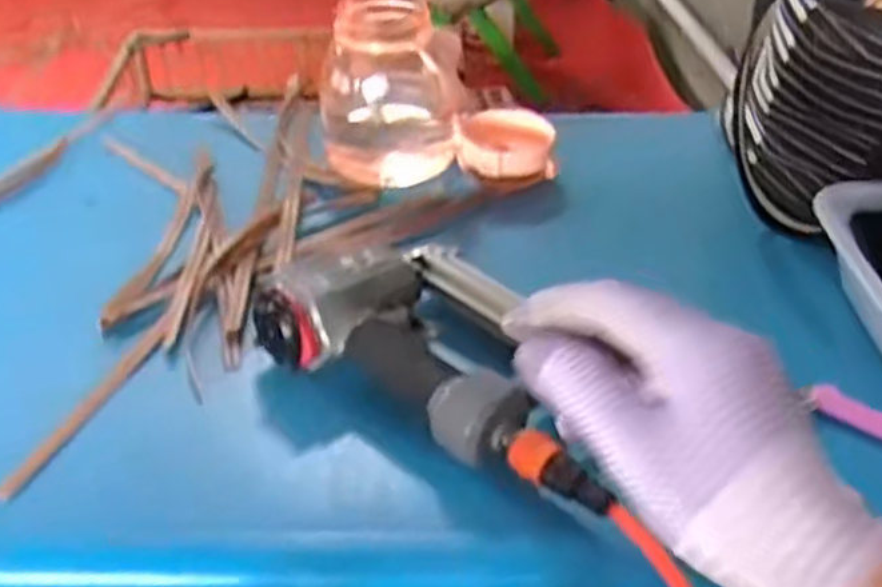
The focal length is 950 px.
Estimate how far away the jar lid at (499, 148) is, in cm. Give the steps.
Endpoints: (454, 144), (555, 144)
True size ≈ 9.0 cm
Apparent size = 555 − 454 = 101 px
Depth = focal length × true size ÷ apparent size = 950 × 9.0 ÷ 101 = 84.7 cm
